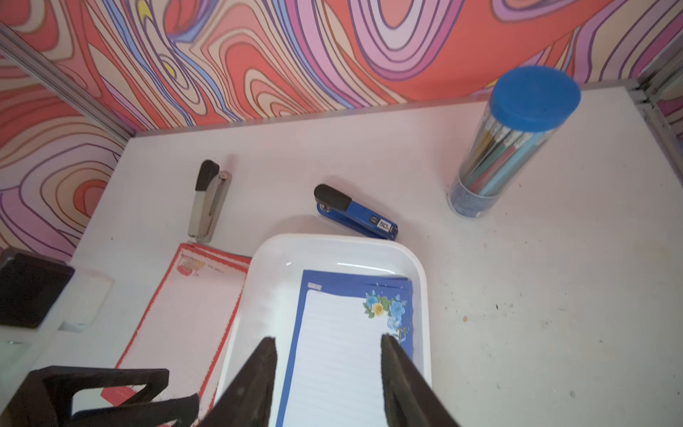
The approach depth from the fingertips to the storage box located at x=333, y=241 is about 239 millimeters.
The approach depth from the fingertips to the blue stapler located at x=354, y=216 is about 285 millimeters.
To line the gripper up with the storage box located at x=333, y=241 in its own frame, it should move 2 millimeters right and 106 millimeters down.
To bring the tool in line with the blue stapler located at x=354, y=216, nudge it right.
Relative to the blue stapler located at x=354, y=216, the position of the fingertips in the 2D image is lower.
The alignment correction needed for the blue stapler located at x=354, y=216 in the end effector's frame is 37 millimeters right and 92 millimeters down.
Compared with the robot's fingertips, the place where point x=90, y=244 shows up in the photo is higher.
